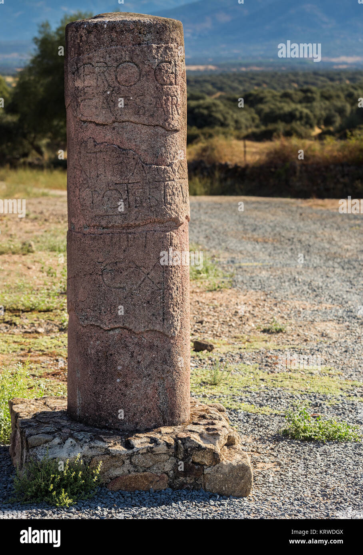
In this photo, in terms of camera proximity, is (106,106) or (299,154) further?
(299,154)

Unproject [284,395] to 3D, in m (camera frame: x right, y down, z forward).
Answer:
(0.94, 1.08, 5.32)

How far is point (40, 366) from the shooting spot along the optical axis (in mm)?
5648

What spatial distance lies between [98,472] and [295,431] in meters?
1.72

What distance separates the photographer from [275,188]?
19609 mm

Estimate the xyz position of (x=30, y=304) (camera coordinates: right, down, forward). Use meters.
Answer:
(-1.91, 0.34, 7.39)

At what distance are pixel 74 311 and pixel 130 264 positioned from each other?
52 centimetres

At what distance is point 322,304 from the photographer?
27.7 ft

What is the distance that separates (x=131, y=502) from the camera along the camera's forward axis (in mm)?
3438

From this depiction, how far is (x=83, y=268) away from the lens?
3.68 metres

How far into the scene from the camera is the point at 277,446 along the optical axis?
14.4 ft

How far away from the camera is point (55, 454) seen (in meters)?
3.50

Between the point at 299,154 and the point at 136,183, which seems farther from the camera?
the point at 299,154

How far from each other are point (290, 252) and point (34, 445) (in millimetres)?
9097

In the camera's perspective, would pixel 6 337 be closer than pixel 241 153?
Yes

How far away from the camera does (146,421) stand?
377cm

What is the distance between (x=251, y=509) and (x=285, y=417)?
1.44m

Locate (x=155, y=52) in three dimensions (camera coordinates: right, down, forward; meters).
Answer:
(-0.16, -1.36, 3.52)

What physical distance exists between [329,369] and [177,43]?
3.73 metres

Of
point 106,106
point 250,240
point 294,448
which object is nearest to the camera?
point 106,106

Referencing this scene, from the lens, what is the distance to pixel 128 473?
3545mm

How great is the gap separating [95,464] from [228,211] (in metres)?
13.9

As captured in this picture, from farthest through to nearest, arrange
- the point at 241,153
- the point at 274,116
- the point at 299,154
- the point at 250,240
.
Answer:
the point at 274,116 → the point at 241,153 → the point at 299,154 → the point at 250,240
